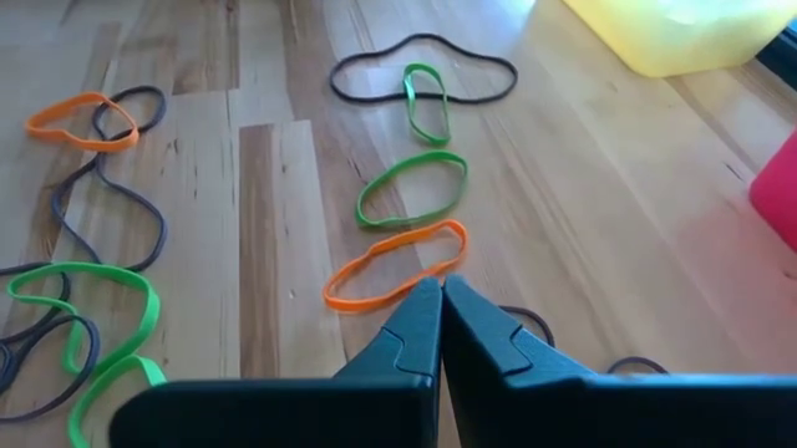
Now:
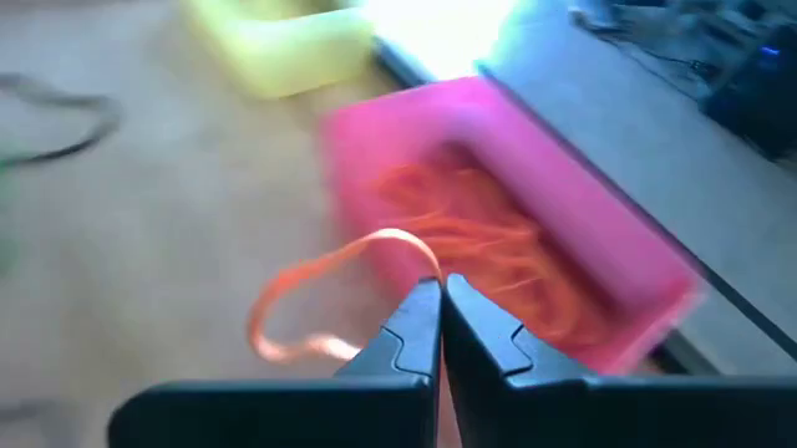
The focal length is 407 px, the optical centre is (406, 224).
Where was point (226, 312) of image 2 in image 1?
[660, 273]
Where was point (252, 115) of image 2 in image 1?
[636, 89]
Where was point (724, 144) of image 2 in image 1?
out of view
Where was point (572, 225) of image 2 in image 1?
out of view
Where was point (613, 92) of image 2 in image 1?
out of view
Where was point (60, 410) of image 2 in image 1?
[535, 319]
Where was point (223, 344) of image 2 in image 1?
[665, 303]
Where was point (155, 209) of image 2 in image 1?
[570, 161]
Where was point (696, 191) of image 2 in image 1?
out of view
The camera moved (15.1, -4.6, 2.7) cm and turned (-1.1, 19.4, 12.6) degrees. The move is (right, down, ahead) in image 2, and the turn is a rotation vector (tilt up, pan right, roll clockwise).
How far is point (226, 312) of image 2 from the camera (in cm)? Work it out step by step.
Same point in image 1: (660, 273)
Lens distortion: small
Corrected for the turn = (660, 273) rotated by (1.1, -19.4, -12.6) degrees = (500, 224)
Parallax in x = 500 - 226 = 274 px
Pixels from centre = 500 - 406 = 94 px
Depth = (focal length × move right - pixels from centre × move ahead) / parallax = (407 × 15.1 - 94 × 2.7) / 274 = (6145.7 - 253.8) / 274 = 5891.9 / 274 = 21.5 cm
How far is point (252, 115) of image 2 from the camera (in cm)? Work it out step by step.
Same point in image 1: (636, 89)
Lens distortion: small
Corrected for the turn = (636, 89) rotated by (1.1, -19.4, -12.6) degrees = (449, 67)
Parallax in x = 449 - 252 = 197 px
Pixels from centre = 449 - 406 = 43 px
Depth = (focal length × move right - pixels from centre × move ahead) / parallax = (407 × 15.1 - 43 × 2.7) / 197 = (6145.7 - 116.1) / 197 = 6029.6 / 197 = 30.6 cm
